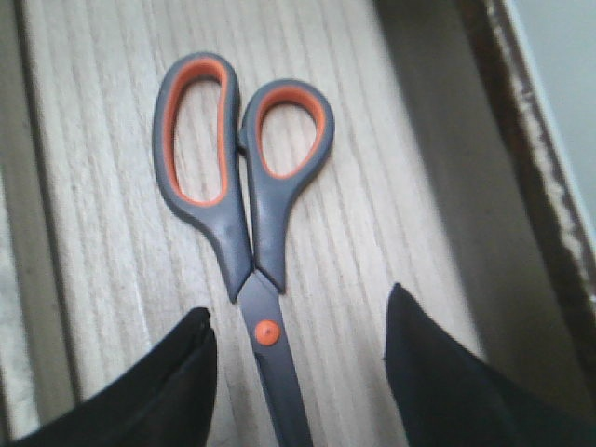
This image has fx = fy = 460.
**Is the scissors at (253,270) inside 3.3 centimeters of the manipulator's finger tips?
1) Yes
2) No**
2) No

